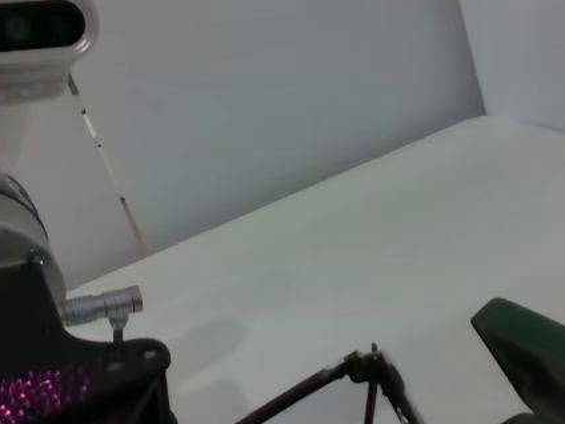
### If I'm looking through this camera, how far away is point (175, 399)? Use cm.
The depth is 53 centimeters.

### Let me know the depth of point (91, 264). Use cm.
About 77 centimeters from the camera.

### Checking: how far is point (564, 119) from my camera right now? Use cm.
It's 73 centimeters away.

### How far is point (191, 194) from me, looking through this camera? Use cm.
Around 78 centimeters.

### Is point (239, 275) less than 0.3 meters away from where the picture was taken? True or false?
False

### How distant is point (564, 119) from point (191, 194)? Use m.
0.36 meters

